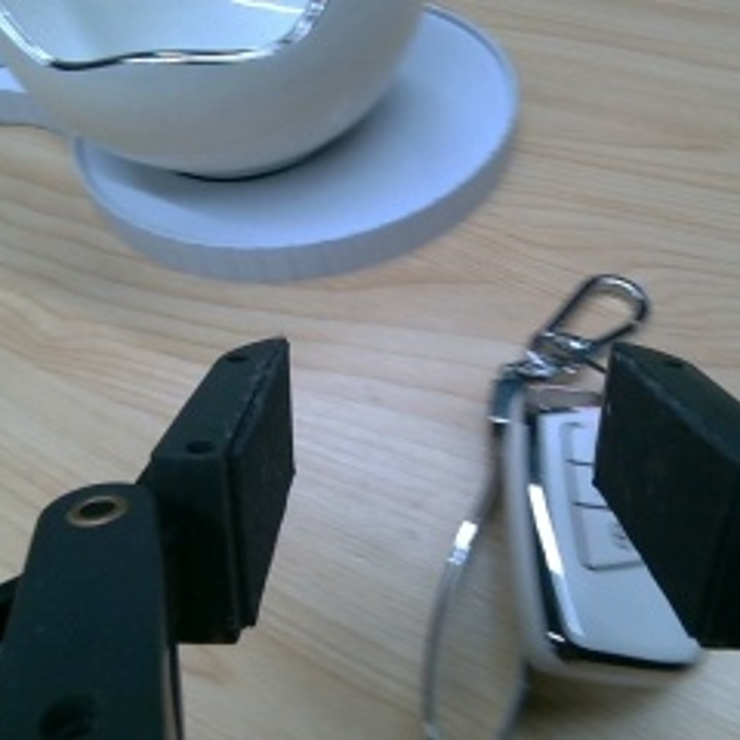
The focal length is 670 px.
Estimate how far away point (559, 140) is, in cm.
25.2
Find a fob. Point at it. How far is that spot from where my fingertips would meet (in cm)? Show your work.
Where the fingertips would meet: pixel (443, 408), depth: about 11.2 cm
Fob: pixel (602, 627), depth: about 12.7 cm
Forward = object depth - fingertip depth = 12.7 - 11.2 = 1.5 cm
Right of the fingertips: about 3.1 cm
Down from the fingertips: about 4.2 cm
Distance = sqrt(forward^2 + right^2 + down^2) = sqrt(1.5^2 + 3.1^2 + 4.2^2) = 5.4 cm
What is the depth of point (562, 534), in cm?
13.7
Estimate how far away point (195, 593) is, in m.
0.07
